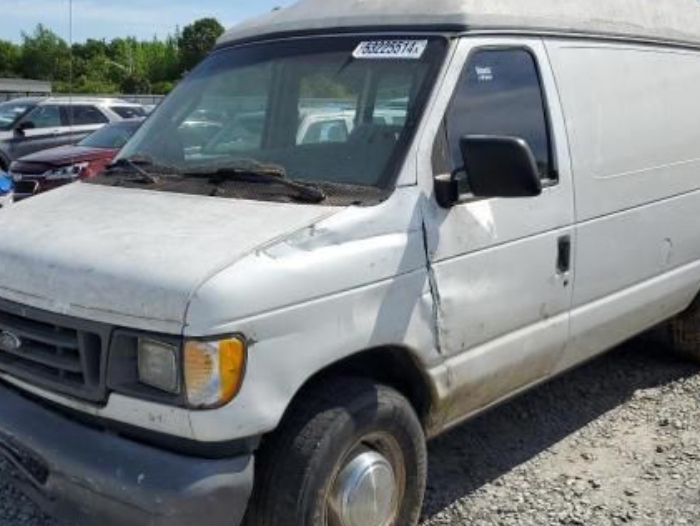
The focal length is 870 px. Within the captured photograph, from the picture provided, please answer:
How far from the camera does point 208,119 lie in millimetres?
4057

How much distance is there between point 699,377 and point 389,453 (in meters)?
3.37

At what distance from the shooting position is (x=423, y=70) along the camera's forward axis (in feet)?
11.5

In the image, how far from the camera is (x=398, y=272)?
3191 millimetres

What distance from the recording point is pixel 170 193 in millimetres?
3541

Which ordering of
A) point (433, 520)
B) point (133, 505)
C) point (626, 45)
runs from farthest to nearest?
point (626, 45)
point (433, 520)
point (133, 505)

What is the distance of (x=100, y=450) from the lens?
289 centimetres

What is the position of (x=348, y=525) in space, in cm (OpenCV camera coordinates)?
(-1, 95, 315)

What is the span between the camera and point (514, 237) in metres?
3.70

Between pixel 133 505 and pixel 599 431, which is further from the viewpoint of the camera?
pixel 599 431

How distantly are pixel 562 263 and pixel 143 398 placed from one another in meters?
2.09

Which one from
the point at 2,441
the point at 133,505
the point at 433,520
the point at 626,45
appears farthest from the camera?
the point at 626,45

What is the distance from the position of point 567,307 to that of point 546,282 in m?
0.26

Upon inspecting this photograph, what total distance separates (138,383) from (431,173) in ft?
4.43

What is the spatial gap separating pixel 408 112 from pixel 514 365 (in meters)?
1.24

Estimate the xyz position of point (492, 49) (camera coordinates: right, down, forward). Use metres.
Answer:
(0.62, -0.92, 3.75)

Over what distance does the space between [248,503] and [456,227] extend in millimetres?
1313

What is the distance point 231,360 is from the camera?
8.83 feet

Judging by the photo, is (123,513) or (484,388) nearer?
(123,513)

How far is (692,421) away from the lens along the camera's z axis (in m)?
5.10

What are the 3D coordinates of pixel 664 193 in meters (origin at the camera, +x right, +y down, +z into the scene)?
(1.75, -0.38, 4.80)

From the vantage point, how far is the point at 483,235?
3.54 m

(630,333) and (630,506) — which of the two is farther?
(630,333)
